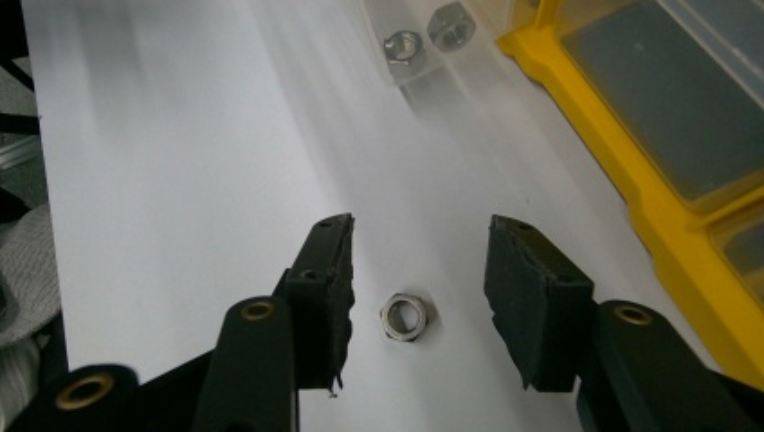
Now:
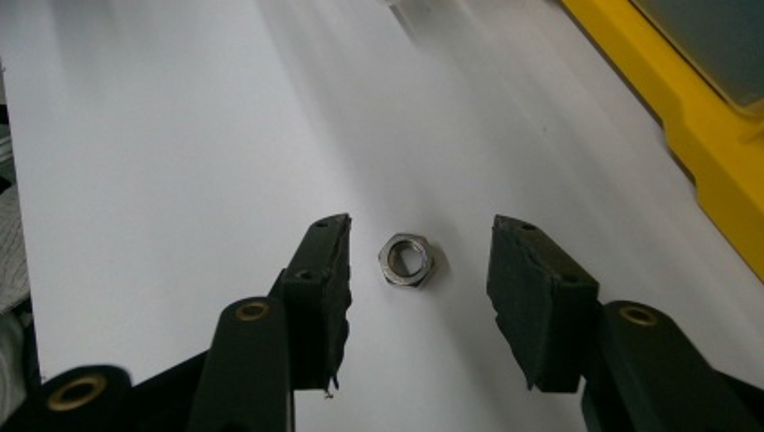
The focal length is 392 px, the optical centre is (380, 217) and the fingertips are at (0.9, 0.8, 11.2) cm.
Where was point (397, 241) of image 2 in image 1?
[396, 300]
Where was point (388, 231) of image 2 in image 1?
[388, 291]
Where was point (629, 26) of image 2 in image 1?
[600, 120]
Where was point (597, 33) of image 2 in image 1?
[574, 119]
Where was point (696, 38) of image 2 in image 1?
[652, 141]
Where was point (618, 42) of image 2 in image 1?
[592, 131]
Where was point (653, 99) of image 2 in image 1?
[620, 184]
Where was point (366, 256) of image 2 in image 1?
[368, 309]
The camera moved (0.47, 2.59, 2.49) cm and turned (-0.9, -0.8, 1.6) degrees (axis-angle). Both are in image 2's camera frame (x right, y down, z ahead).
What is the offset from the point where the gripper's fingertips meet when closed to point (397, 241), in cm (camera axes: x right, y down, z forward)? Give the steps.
Match in image 1: (396, 300)
Lens distortion: small
Without the rotation = (396, 300) rotated by (0.9, 0.8, -1.6) degrees = (404, 293)
Disparity in y = 293 - 241 = 52 px
Pixels from centre = 293 - 217 = 76 px
Depth = (focal length × move down - pixels from centre × move ahead) / disparity = (392 × 2.59 - 76 × 2.49) / 52 = (1015.28 - 189.24) / 52 = 826.04 / 52 = 15.9 cm
Right of the camera = (x - centre x) × depth / focal length = (397 - 380) × 15.9 / 392 = 0.7 cm
Down from the camera = (y - centre y) × depth / focal length = (241 - 217) × 15.9 / 392 = 1.0 cm
From the fingertips = (right, down, depth) - fingertips = (0.7, 1.0, 15.9) - (0.9, 0.8, 11.2) = (-0.2, 0.2, 4.7) cm
Between the fingers? no
